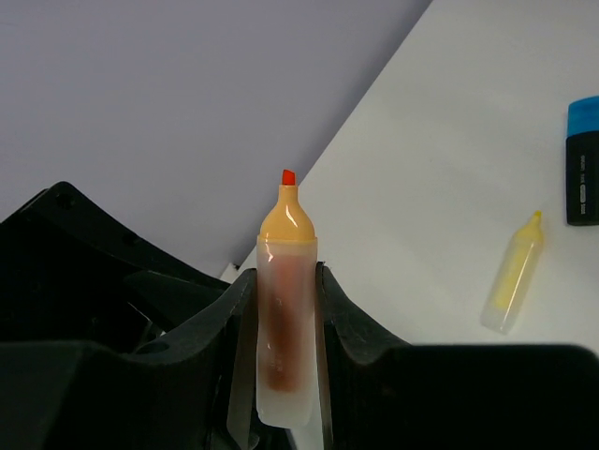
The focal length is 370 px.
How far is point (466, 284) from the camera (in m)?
0.330
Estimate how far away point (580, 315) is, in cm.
26.0
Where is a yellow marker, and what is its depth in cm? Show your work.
Pixel: (504, 304)
Edge pixels: (494, 329), (539, 211)
Size in pixels = sqrt((539 - 494)^2 + (329 - 211)^2) = 126 px
Physical size: about 10.3 cm
Depth = focal length * physical size / size in pixels = 370 * 10.3 / 126 = 30.2 cm
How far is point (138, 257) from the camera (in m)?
0.169
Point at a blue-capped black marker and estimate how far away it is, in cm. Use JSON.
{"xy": [583, 112], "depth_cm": 29.2}
